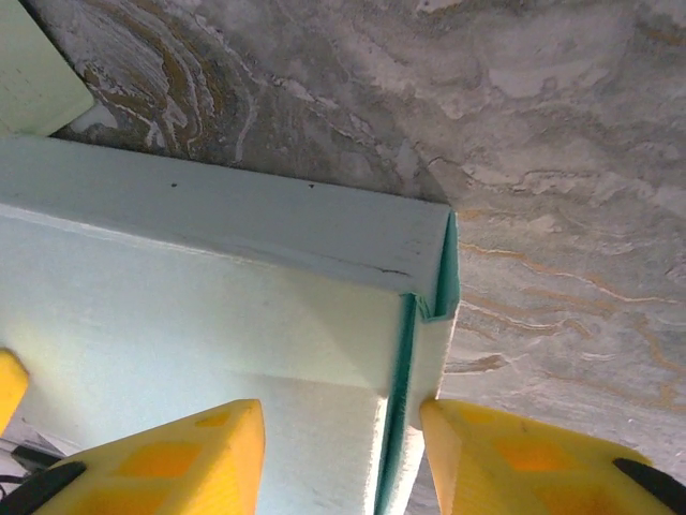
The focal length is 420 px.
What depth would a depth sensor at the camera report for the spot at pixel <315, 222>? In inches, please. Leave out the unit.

3.8

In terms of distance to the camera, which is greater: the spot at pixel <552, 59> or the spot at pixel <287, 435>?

spot at pixel <287, 435>

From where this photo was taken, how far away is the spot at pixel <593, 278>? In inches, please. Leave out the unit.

4.1

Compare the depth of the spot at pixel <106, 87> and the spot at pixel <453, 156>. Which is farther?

spot at pixel <106, 87>

